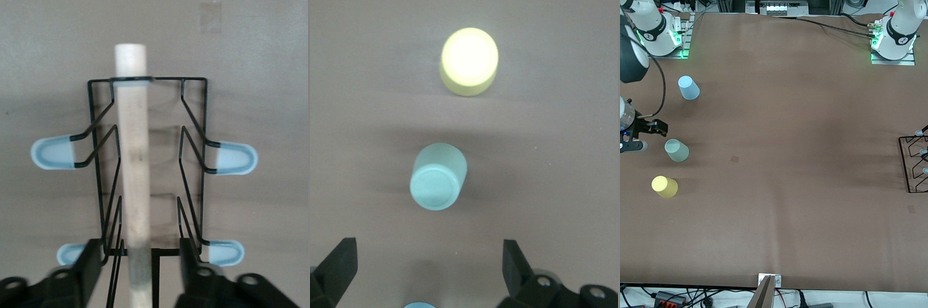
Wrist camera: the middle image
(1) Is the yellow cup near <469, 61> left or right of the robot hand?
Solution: Right.
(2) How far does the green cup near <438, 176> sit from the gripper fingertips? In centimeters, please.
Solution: 11.8 centimeters.
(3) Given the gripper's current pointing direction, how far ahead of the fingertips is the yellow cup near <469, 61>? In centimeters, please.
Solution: 10.1 centimeters.
